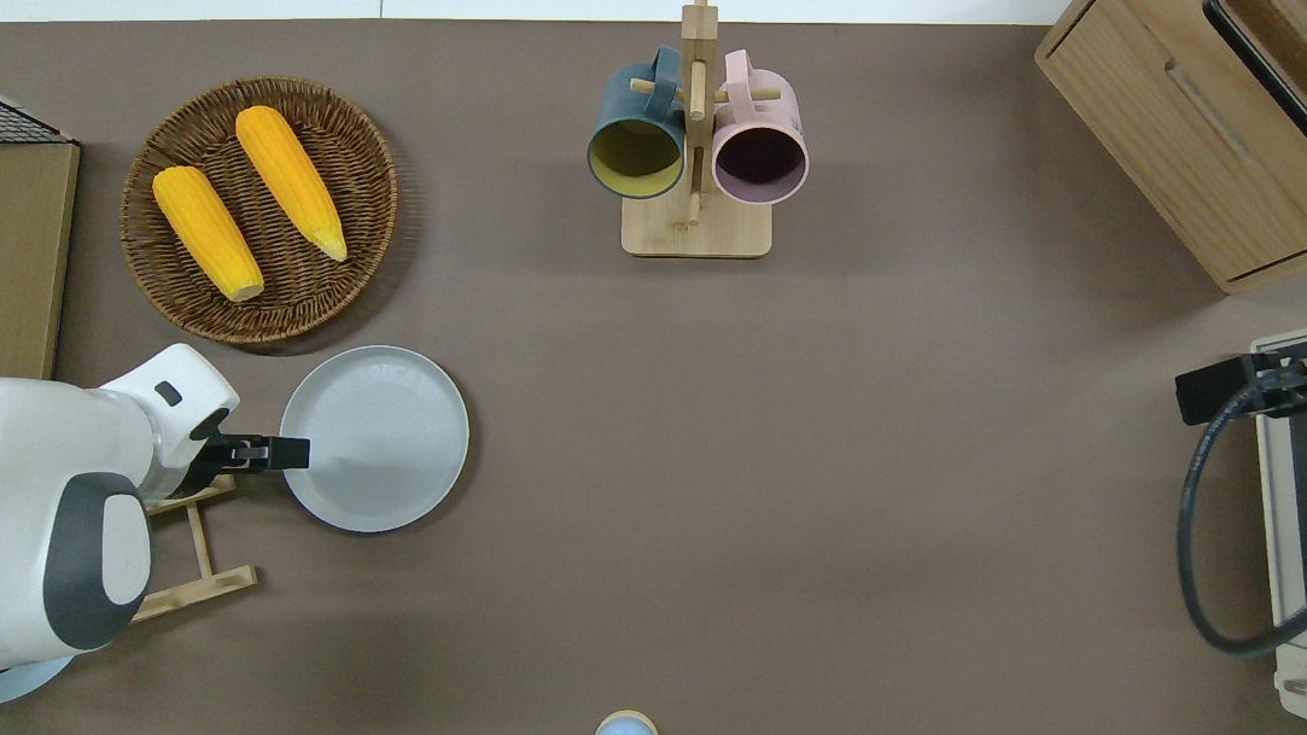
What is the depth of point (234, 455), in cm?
71.6
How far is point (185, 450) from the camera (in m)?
0.627
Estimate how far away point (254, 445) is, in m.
0.753
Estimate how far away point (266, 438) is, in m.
0.715
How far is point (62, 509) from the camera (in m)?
0.508
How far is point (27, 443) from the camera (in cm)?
49.4
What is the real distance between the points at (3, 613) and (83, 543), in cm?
5.1
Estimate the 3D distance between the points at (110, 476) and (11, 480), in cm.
6.5
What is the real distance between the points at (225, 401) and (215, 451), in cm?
8.0
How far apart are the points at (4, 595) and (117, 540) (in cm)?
6.0
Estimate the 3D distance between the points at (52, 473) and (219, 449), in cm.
18.3
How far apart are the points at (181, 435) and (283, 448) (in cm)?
12.2
